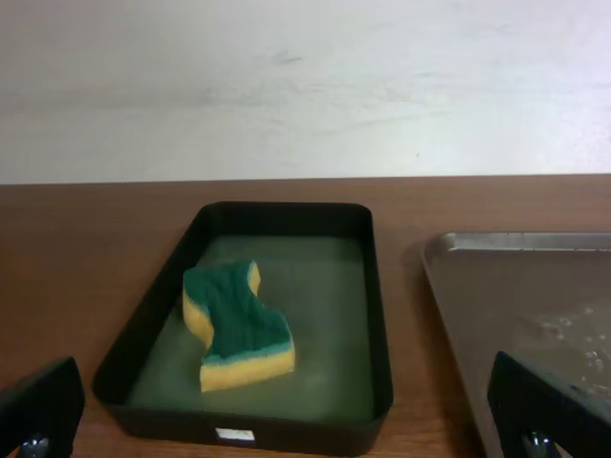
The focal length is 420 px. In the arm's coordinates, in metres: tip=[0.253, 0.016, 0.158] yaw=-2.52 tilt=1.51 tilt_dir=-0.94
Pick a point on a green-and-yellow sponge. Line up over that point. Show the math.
Green-and-yellow sponge: at (243, 332)
Where the gripper would land: below the image
Gap right in the image ≈ -0.039 m
Gap up in the image ≈ 0.161 m
Image right, in the arm's axes = (cos(yaw), sin(yaw)) = (cos(-2.52), sin(-2.52)) = (-0.813, -0.582)
Image up, in the arm's axes = (-sin(yaw), cos(yaw)) = (0.582, -0.813)
Move = gap right × image right + gap up × image up = -0.039 × (-0.813, -0.582) + 0.161 × (0.582, -0.813) = (0.125, -0.108) m
New position = tip + move = (0.253, 0.016) + (0.125, -0.108) = (0.378, -0.092) m
Distance to move = √(0.125² + (-0.108)²) = 0.165 m
Lined up before moving (within 0.02 m)? 0.165 ≥ 0.02, so no
